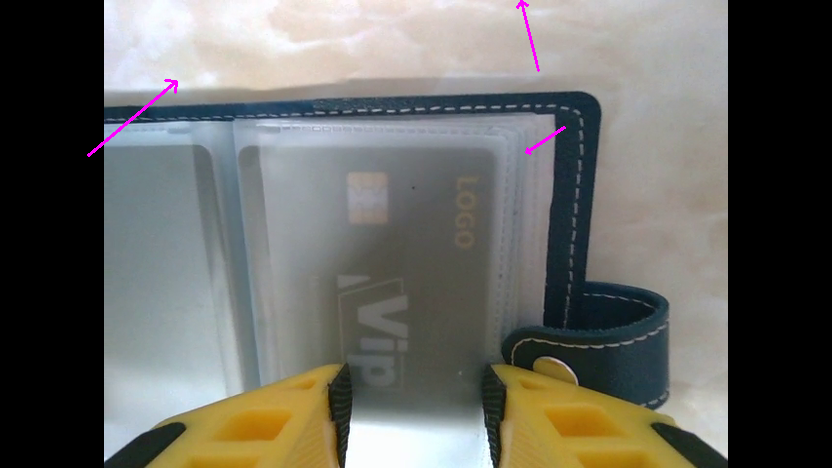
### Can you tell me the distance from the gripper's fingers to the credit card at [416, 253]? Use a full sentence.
Measured from the fingertips, the credit card at [416, 253] is 3.3 centimeters away.

